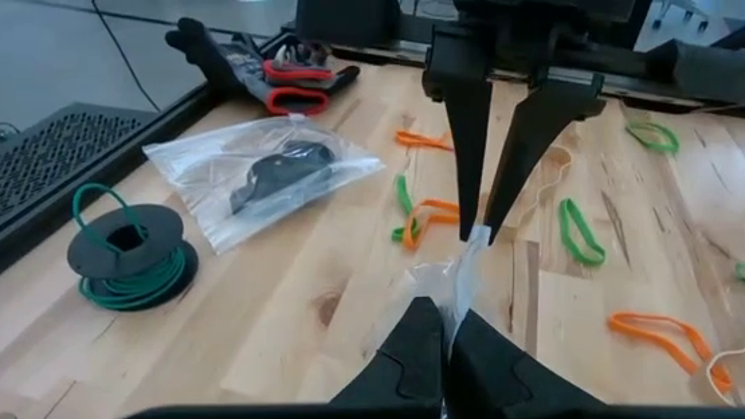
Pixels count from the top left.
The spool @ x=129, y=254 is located 24.2 cm from the end effector's fingertips.
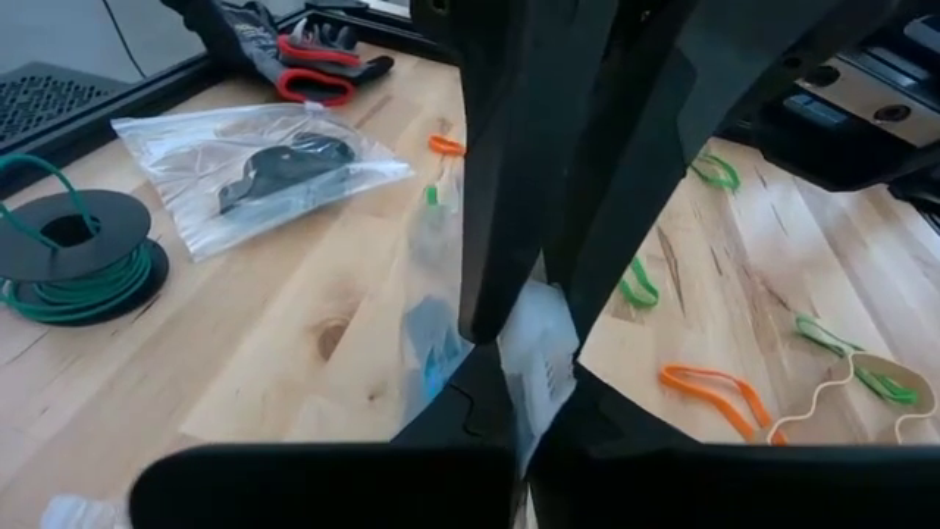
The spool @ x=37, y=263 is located 23.8 cm from the end effector's fingertips.
